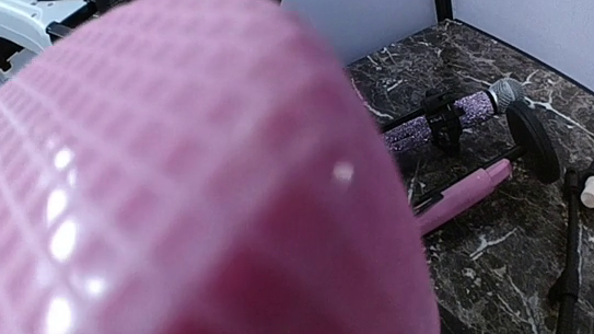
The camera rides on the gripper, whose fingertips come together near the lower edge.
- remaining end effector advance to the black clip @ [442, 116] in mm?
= 328
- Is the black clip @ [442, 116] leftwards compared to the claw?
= no
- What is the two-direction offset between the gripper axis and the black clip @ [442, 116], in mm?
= right: 205; down: 75
